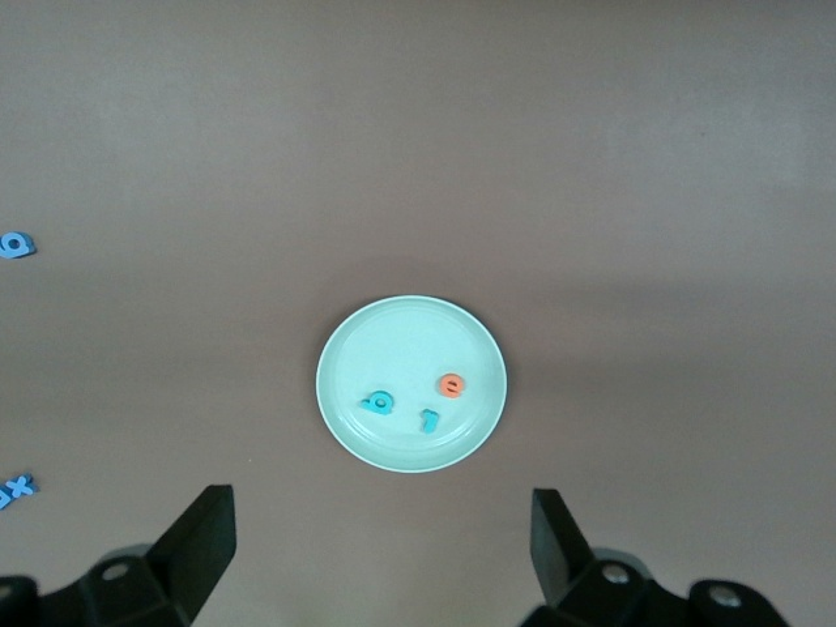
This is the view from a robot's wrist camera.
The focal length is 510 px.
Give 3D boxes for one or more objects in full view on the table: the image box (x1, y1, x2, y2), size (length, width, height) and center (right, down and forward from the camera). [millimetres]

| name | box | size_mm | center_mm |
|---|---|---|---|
| turquoise plate | [316, 295, 507, 473] | [194, 190, 17] | [-7, 77, 540] |

